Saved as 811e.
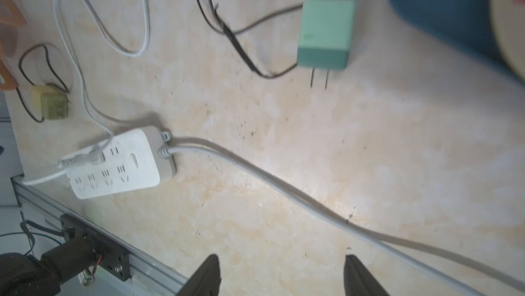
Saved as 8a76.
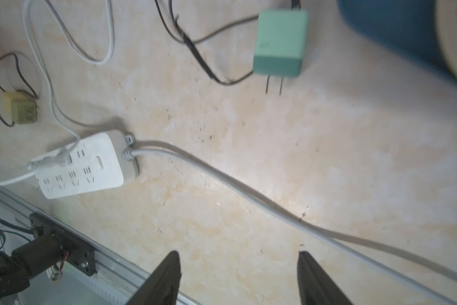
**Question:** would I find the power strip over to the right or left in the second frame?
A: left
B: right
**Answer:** A

